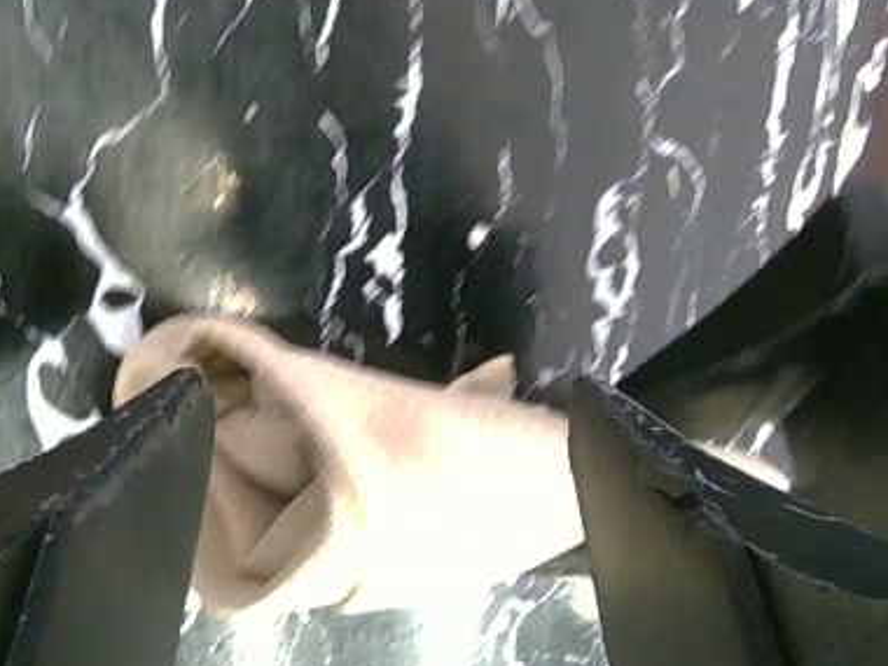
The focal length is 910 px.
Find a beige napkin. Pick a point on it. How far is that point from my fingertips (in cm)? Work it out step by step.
Where the fingertips would meet: pixel (395, 395), depth ≈ 14.9 cm
Beige napkin: pixel (370, 489), depth ≈ 16.3 cm
Ahead = object depth - fingertip depth = 16.3 - 14.9 = 1.4 cm
Right of the fingertips ≈ -0.5 cm
Down from the fingertips ≈ 1.9 cm
Distance = √(ahead² + right² + down²) = √(1.4² + (-0.5)² + 1.9²) = 2.4 cm
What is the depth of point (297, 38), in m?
0.182
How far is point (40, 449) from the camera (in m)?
0.166
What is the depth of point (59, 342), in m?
0.163
